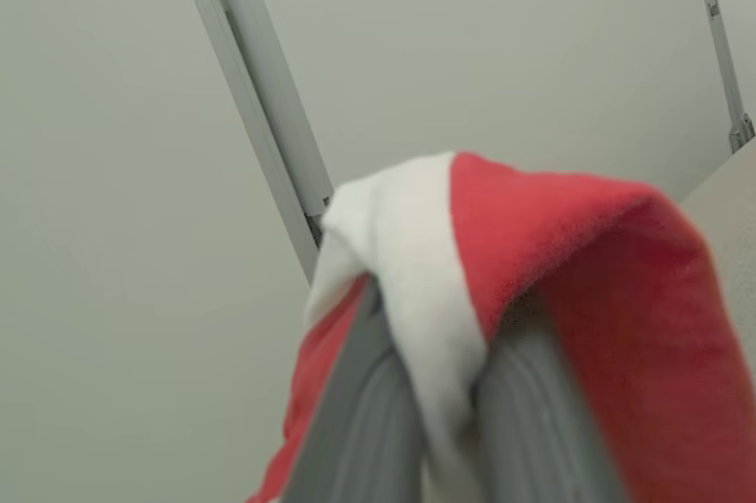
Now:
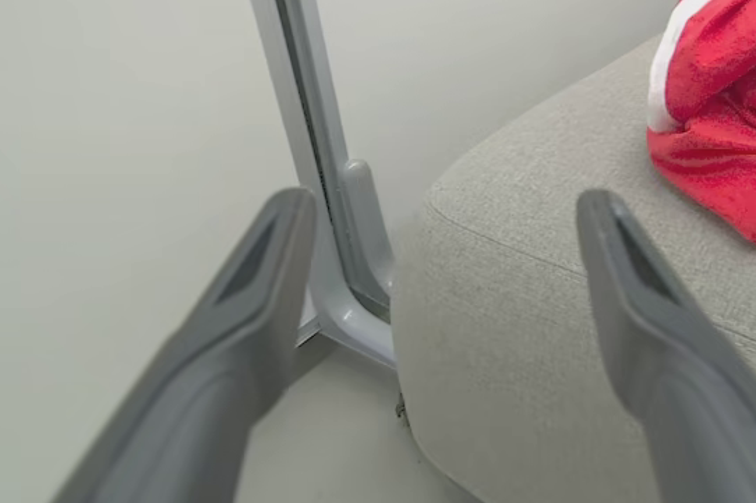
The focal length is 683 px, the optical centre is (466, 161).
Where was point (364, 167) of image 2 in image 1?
hidden
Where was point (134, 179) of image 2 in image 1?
[230, 423]
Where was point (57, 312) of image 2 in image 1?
out of view
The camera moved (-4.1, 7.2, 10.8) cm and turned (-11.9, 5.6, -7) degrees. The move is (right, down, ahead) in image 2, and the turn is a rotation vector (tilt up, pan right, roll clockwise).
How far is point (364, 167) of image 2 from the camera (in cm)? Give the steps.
In image 1: hidden, so can't triangulate
Depth ≈ 79.8 cm
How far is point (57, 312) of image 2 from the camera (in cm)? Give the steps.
In image 1: out of view, so can't triangulate
Depth ≈ 57.6 cm
